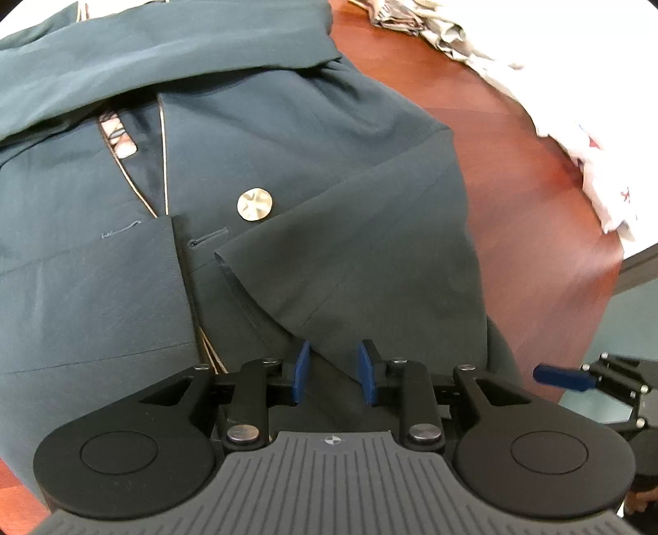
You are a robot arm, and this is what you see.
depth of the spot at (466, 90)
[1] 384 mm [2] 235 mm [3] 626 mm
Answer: 1
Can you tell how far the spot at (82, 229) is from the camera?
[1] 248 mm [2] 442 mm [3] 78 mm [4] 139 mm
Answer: 4
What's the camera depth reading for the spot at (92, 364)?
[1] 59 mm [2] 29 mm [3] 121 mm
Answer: 3
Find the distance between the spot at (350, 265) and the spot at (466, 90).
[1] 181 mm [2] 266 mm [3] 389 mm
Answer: 3
